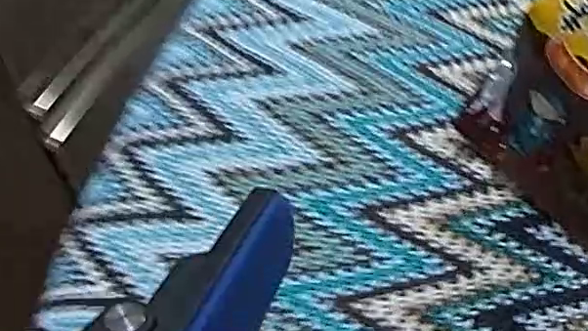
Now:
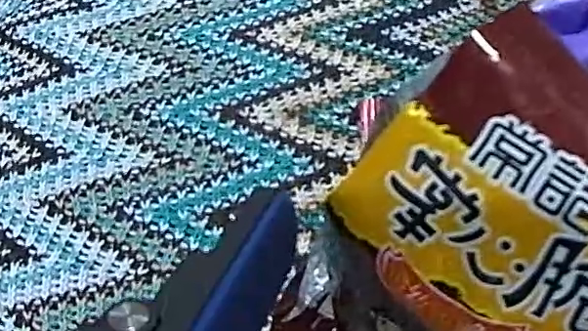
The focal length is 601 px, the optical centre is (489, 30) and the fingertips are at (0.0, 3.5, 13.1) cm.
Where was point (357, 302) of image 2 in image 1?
[522, 86]
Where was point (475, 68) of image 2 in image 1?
out of view
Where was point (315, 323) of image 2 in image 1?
[485, 121]
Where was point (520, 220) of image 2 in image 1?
out of view
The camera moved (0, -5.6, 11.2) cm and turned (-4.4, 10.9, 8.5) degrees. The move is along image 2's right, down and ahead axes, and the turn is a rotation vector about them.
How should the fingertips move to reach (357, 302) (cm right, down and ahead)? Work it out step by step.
In image 1: (522, 86)
Lens distortion: too large to triangulate
Depth by eye ≈ 12.0 cm
Right of the camera ≈ -2.9 cm
Down from the camera ≈ 6.0 cm
Offset = (right, down, depth) - fingertips = (-2.9, 6.0, 12.0) - (0.0, 3.5, 13.1) = (-2.9, 2.5, -1.1) cm
Would the fingertips close on that exact spot? no
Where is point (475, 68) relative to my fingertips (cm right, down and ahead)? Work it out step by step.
In image 1: out of view, so can't triangulate
Depth by eye ≈ 11.3 cm
Right of the camera = (x - centre x) * depth / focal length = (475 - 489) * 11.3 / 601 = -0.3 cm
Down from the camera = (y - centre y) * depth / focal length = (68 - 30) * 11.3 / 601 = 0.7 cm
Offset = (right, down, depth) - fingertips = (-0.3, 0.7, 11.3) - (0.0, 3.5, 13.1) = (-0.3, -2.8, -1.8) cm
Would the fingertips close on that exact spot? no
